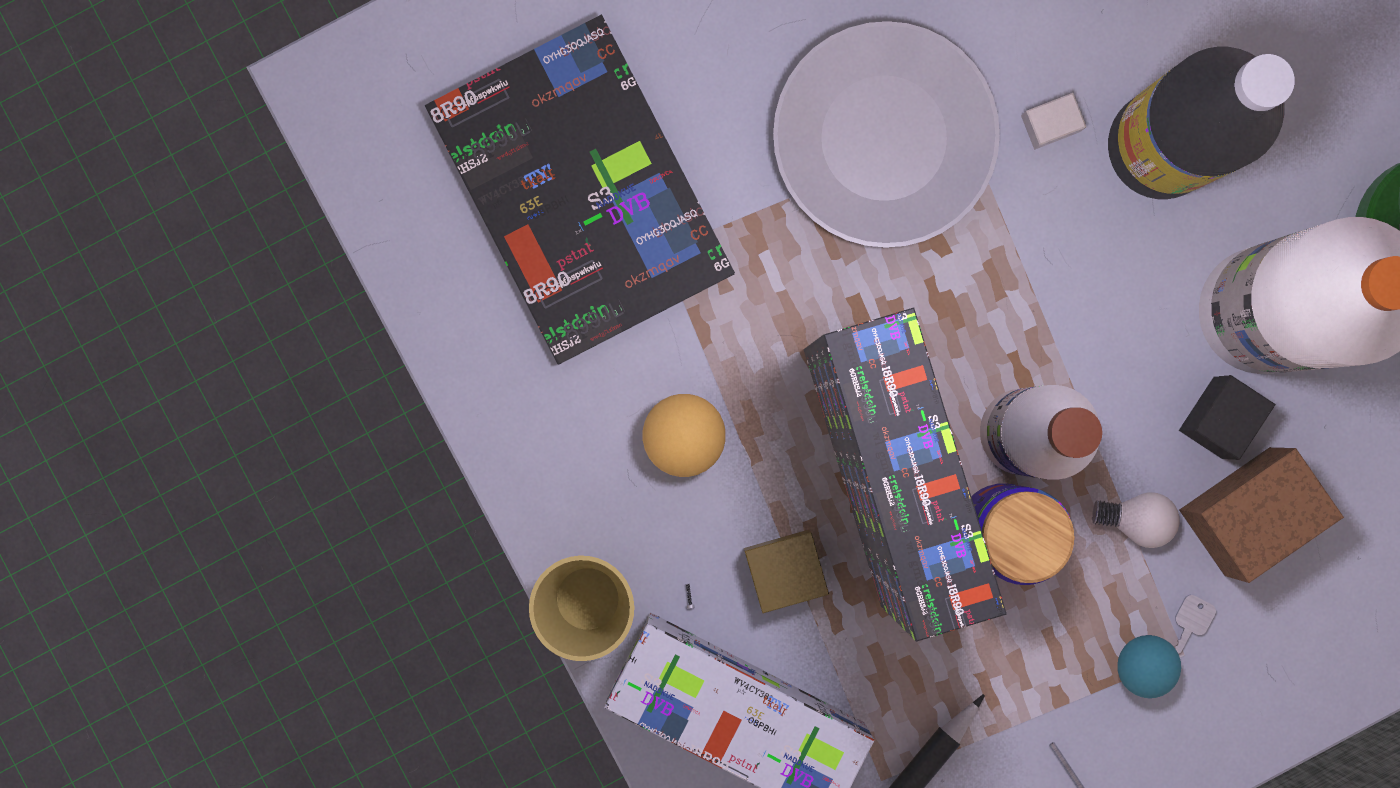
From the ball at column 1149, row 666, how far is the spot at column 558, row 667?
[A] 1.05 metres
[B] 2.30 metres
=> A
From the spot at column 1315, row 276, how far is the block at column 1053, row 121?
[A] 0.18 metres
[B] 0.46 metres
[C] 0.28 metres
=> C
From the bulb at column 1141, row 518, how far is the bottle at column 1041, row 432?
[A] 0.27 metres
[B] 0.19 metres
=> B
From the spot at column 1283, row 551, how far is the spot at column 1031, row 489?
[A] 0.18 metres
[B] 0.37 metres
=> A
From the spot at column 743, row 187, how far is the spot at column 1059, row 505?
[A] 1.06 metres
[B] 0.58 metres
[C] 0.32 metres
[D] 1.92 metres
=> C
Looking at this photo, what's the depth of the bulb at column 1141, row 518?
[A] 3.48 metres
[B] 1.58 metres
[C] 0.72 metres
[D] 0.33 metres
=> B
